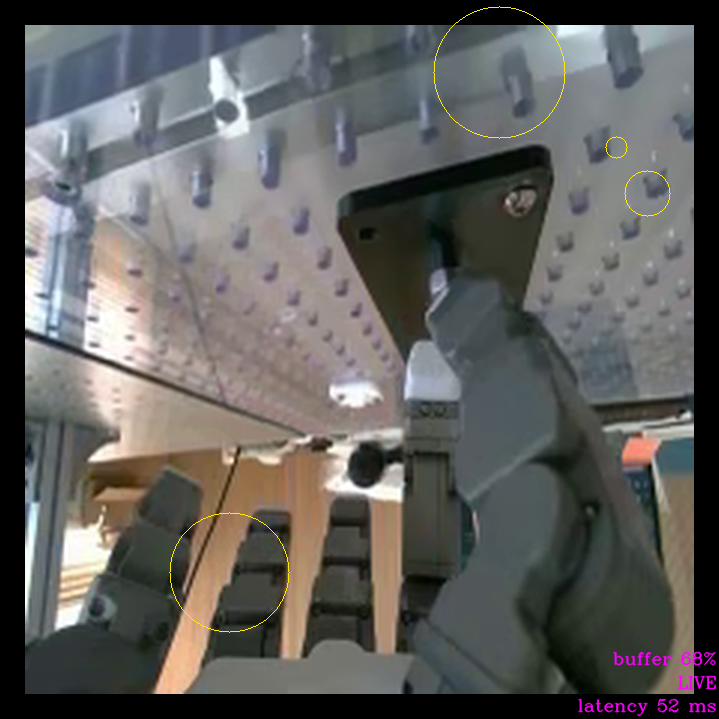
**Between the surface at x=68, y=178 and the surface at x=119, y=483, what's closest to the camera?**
the surface at x=68, y=178

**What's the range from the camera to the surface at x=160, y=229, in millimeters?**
145 mm

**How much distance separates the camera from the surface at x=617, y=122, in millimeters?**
116 mm

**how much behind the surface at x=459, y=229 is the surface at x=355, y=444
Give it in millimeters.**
1035 mm

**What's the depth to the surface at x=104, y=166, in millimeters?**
118 mm

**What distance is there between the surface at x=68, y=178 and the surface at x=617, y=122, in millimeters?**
160 mm

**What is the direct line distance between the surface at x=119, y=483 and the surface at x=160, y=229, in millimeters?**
3260 mm

